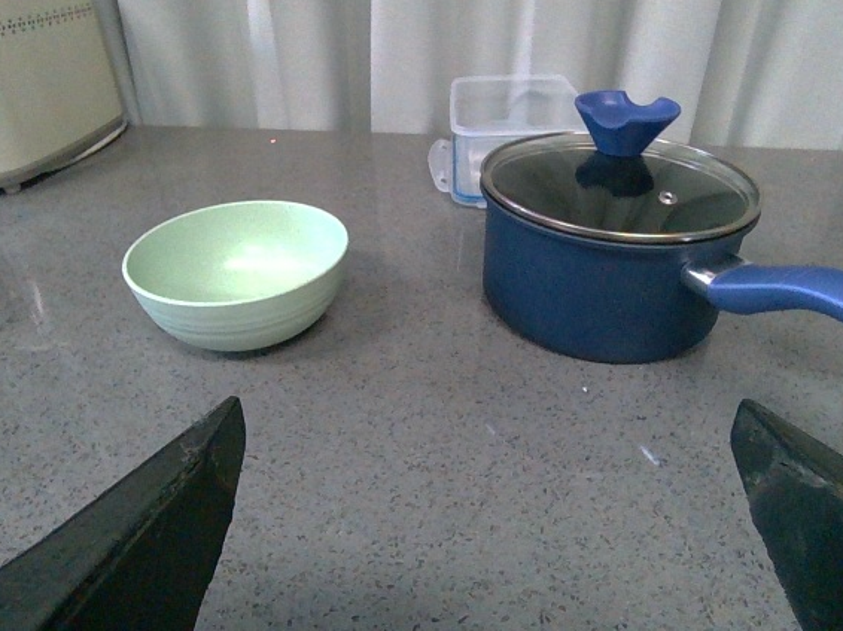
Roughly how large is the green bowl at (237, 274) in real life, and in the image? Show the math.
Actual size ~ 12.3 cm
Edge pixels: (124, 276), (343, 276)
Size in pixels = 343 - 124 = 219 px
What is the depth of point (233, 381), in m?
0.340
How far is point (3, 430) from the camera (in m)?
0.306
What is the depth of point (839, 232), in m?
0.515
